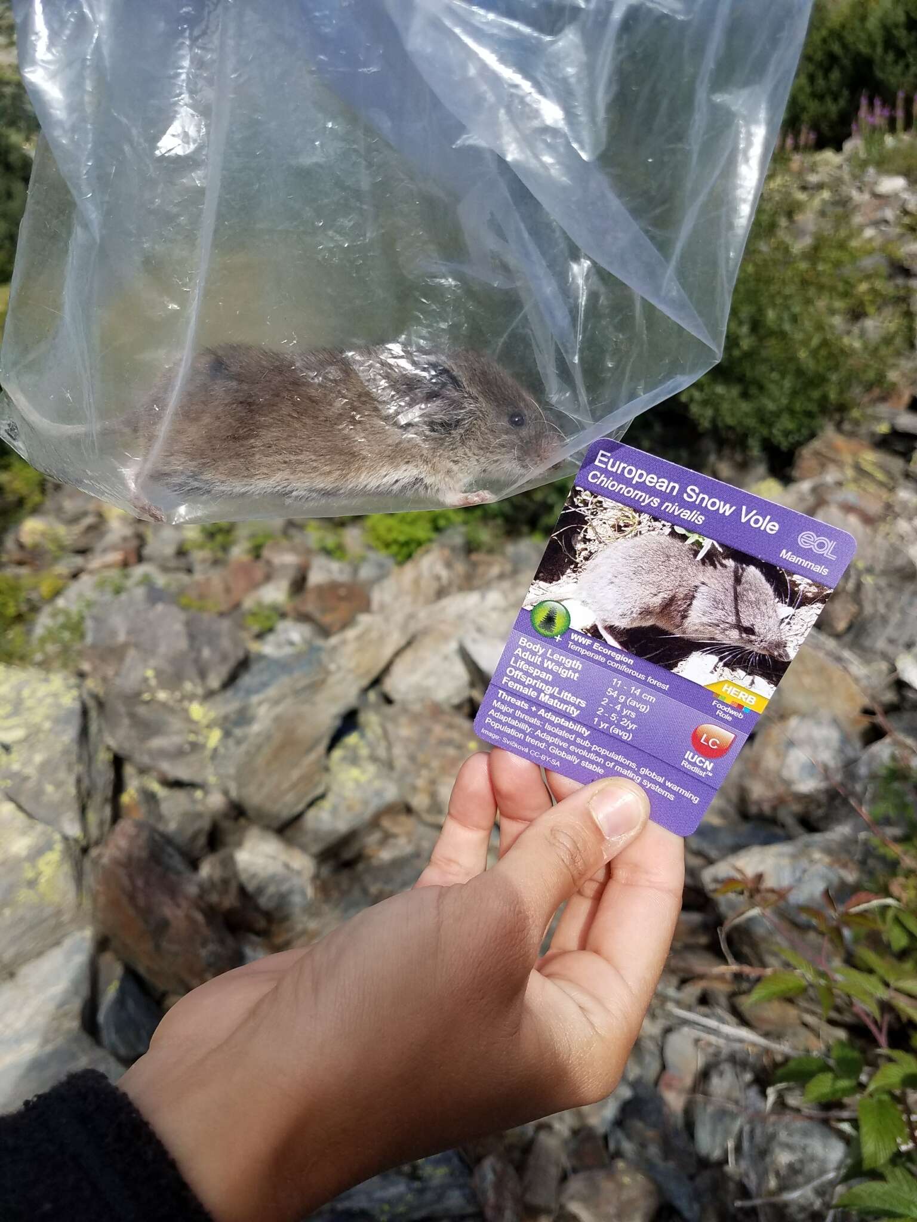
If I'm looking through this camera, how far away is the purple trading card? 8.4 in.
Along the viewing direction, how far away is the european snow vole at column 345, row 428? It's 8.7 in away.
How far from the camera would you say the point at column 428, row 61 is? The point at column 428, row 61 sits about 8.2 in away.
